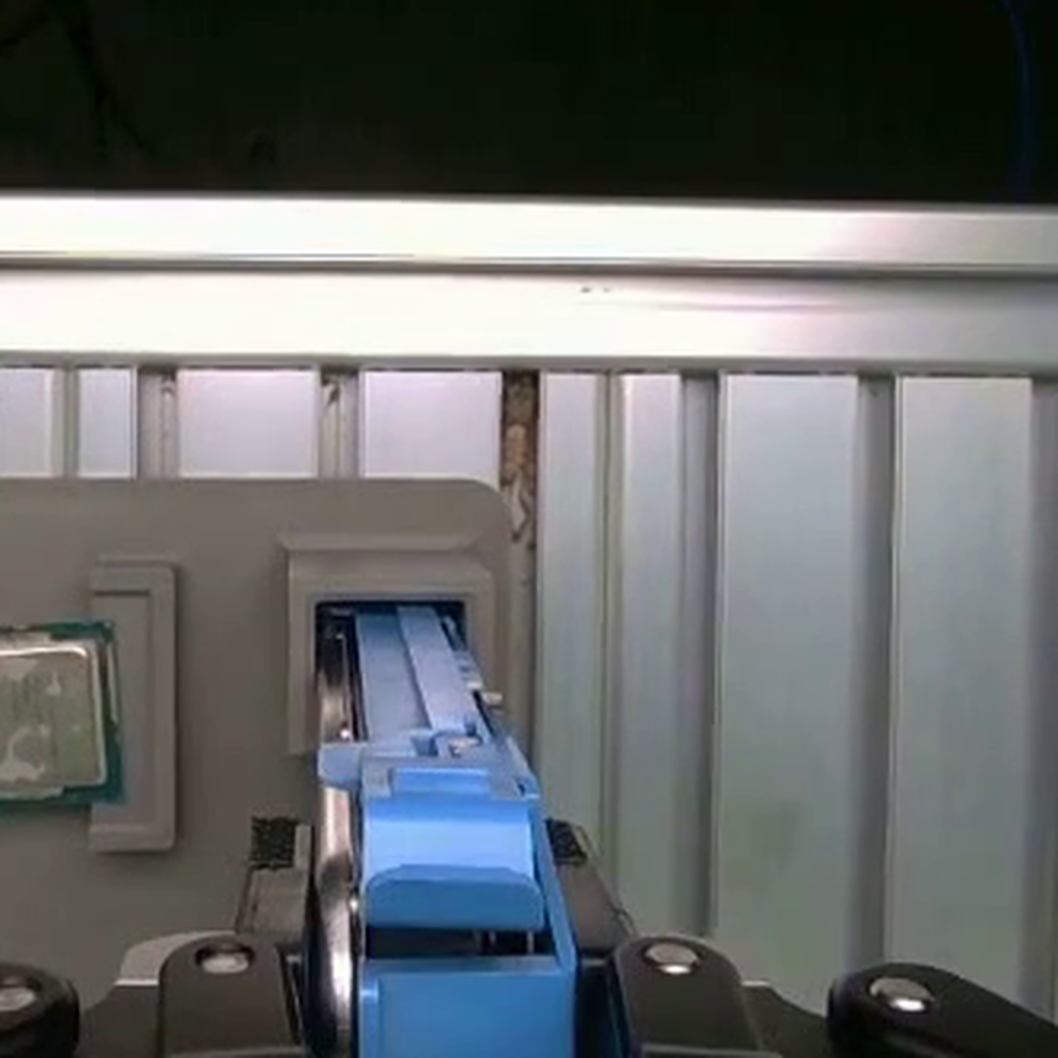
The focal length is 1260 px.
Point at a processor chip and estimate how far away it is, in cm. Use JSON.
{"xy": [27, 694], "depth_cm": 25.5}
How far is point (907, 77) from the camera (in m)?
1.129
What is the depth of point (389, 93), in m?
1.110
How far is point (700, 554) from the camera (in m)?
0.280
